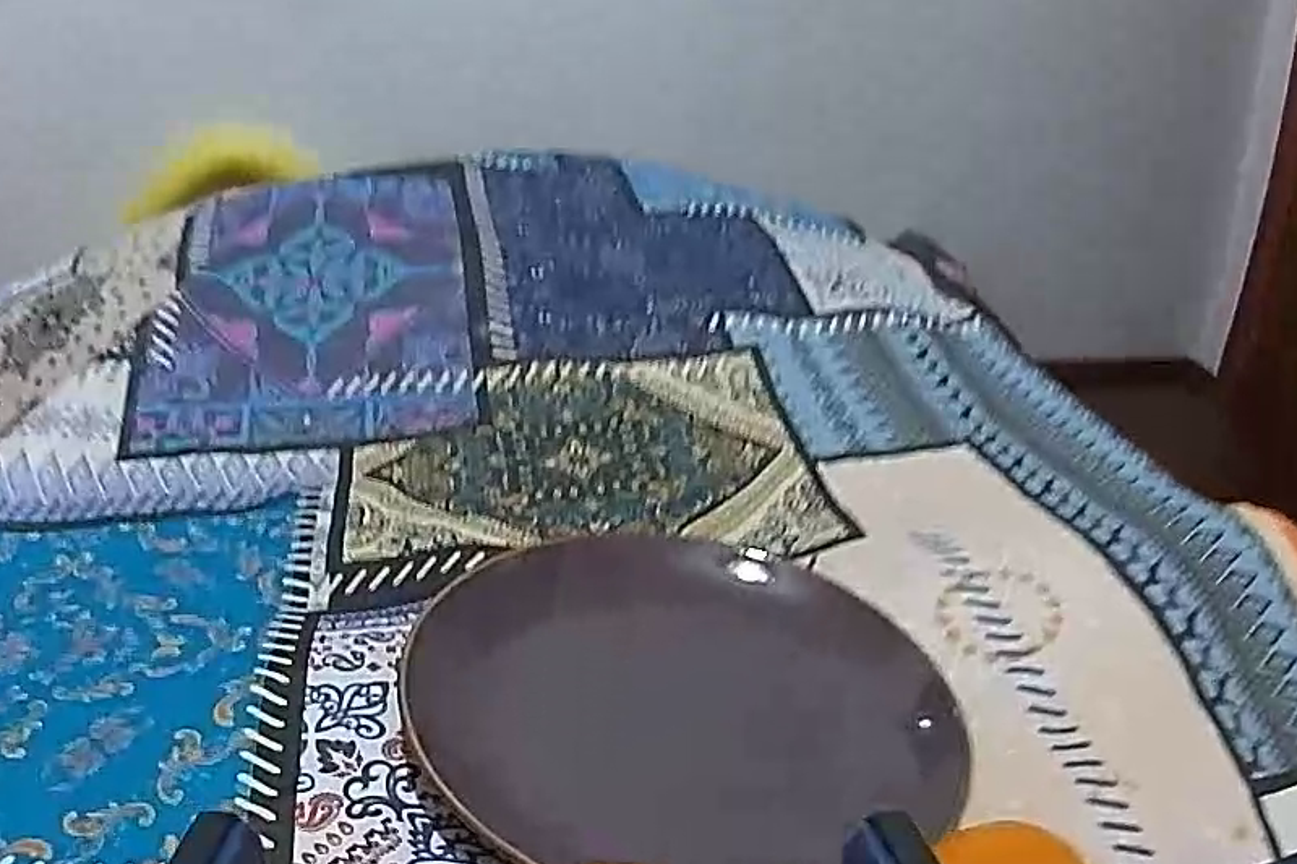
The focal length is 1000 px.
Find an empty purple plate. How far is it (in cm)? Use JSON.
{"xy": [686, 725], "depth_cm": 33.7}
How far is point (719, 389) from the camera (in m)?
0.559
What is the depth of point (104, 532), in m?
0.465
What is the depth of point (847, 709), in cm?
34.6
